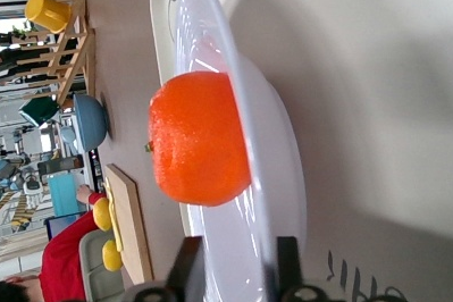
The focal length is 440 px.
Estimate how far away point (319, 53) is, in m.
0.20
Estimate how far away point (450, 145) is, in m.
0.14
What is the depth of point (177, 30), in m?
0.27
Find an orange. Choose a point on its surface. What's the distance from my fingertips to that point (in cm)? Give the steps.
Where the fingertips would meet: pixel (239, 259), depth ~ 16.4 cm
Orange: pixel (200, 140), depth ~ 20.0 cm
Forward = object depth - fingertip depth = 20.0 - 16.4 = 3.6 cm
Right of the fingertips ~ -2.0 cm
Down from the fingertips ~ -4.1 cm
Distance = sqrt(forward**2 + right**2 + down**2) = sqrt(3.6**2 + (-2.0)**2 + (-4.1)**2) = 5.8 cm
